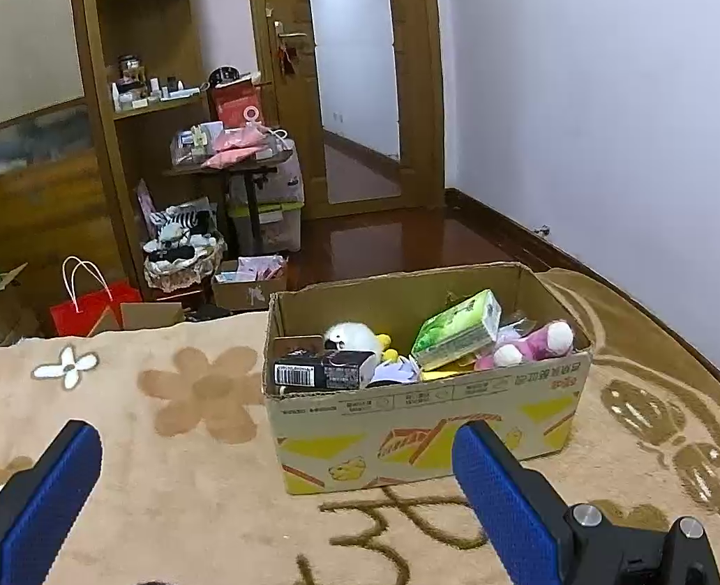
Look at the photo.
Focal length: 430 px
Guess how far point [42, 138] is from the lens. [inches]
43.9 in
Depth of the pink plush located at [534, 344] from the viewer, in inches?
11.2 in
Checking: how far is point [201, 159] from my camera right now, in inches?
47.3 in
how far away is the black carton located at [318, 371] from the camera in this shot
[inches]
11.2 in
I wonder if the green packet located at [458, 330] is further away from the camera than the cardboard box located at [430, 426].
yep
Tell me the distance from the viewpoint to point [446, 432]. [inches]
11.5 in
Please tell me the depth of point [559, 204] as seen from the camera. [inches]
60.3 in
I want the one farther from the camera, the white plush located at [349, 337] or the blanket located at [171, 517].
the white plush
